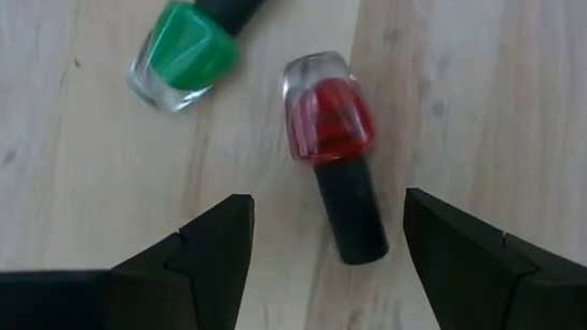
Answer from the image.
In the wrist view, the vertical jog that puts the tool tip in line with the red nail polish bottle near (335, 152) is 0.7 inches up.
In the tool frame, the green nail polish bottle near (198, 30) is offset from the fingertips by 1.5 inches to the left, 2.0 inches up and 0.4 inches forward.
